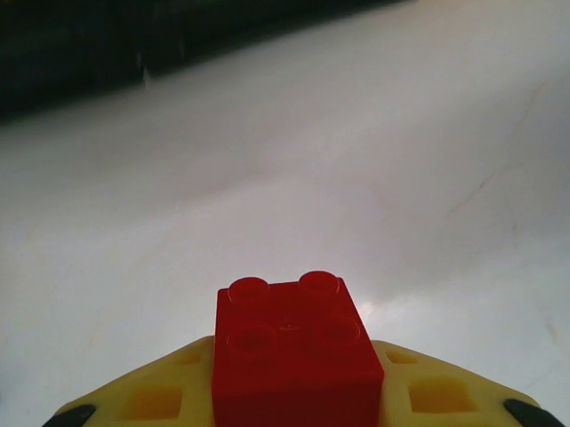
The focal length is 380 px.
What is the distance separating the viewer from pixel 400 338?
0.213m

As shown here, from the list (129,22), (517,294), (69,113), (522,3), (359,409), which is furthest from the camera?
(517,294)

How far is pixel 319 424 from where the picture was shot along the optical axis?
0.066 metres

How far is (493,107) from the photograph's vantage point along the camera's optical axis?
0.207 meters

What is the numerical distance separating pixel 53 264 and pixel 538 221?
0.260 metres

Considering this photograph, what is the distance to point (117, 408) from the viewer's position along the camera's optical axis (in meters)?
0.063

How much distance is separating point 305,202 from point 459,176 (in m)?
0.088

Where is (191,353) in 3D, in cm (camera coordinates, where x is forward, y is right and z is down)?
(8.2, -2.0, 3.0)

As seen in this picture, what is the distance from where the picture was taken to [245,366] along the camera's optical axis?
2.55 inches

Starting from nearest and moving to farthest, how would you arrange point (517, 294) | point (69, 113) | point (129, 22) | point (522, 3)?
point (129, 22), point (69, 113), point (522, 3), point (517, 294)

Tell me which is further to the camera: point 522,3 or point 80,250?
point 522,3

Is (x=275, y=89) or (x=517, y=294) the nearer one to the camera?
(x=275, y=89)

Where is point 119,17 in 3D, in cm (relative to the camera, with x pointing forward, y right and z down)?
(12.0, -5.2, -6.1)

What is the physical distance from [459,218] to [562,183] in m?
0.071

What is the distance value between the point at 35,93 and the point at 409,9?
0.562ft

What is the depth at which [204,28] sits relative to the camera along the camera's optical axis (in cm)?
13.7

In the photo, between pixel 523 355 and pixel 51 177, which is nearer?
pixel 51 177

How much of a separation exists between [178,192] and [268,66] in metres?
0.073

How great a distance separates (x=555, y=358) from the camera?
0.238 m

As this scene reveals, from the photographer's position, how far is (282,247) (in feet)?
0.634

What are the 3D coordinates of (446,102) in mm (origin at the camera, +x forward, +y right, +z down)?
(201, 86, -59)

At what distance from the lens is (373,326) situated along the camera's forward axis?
209 millimetres
